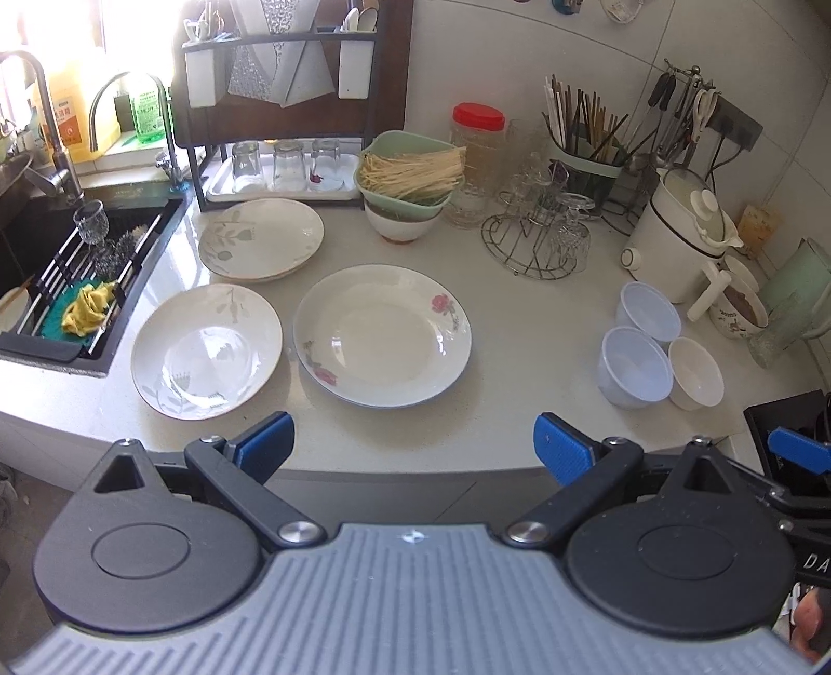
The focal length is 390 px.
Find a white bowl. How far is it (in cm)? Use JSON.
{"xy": [696, 373], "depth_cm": 49.6}
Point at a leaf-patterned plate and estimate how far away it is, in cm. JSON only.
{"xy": [206, 351], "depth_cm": 42.0}
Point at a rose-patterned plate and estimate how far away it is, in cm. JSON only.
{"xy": [383, 335], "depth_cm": 46.9}
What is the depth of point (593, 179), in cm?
66.3
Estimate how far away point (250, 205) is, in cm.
55.9
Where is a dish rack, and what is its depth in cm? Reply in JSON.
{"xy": [277, 37], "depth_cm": 38.9}
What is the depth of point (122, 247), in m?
0.551
